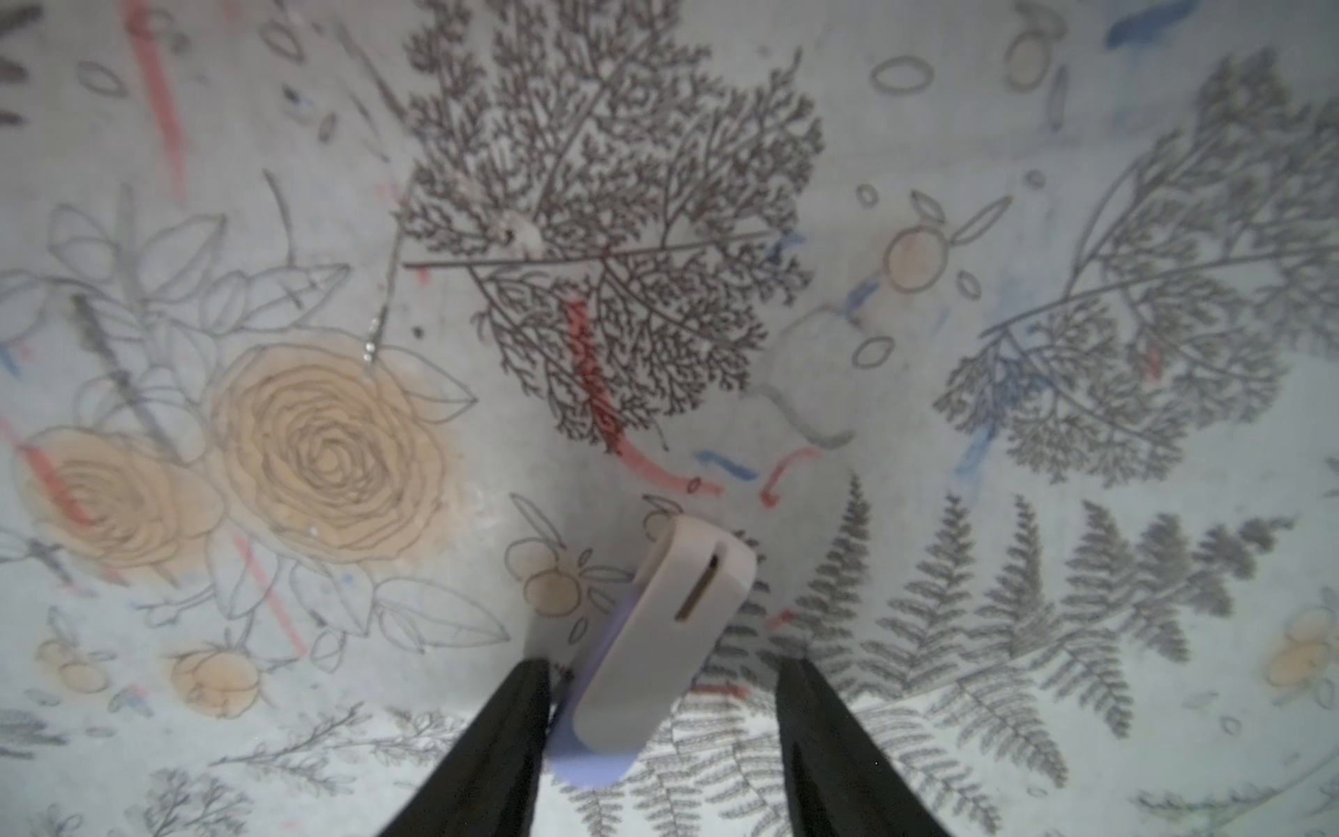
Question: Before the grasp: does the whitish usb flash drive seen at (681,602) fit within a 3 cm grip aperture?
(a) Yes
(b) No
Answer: (a) Yes

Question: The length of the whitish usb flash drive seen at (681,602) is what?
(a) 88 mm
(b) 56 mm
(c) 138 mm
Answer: (b) 56 mm

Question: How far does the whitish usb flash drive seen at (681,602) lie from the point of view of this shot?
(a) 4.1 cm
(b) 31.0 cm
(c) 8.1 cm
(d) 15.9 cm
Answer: (c) 8.1 cm

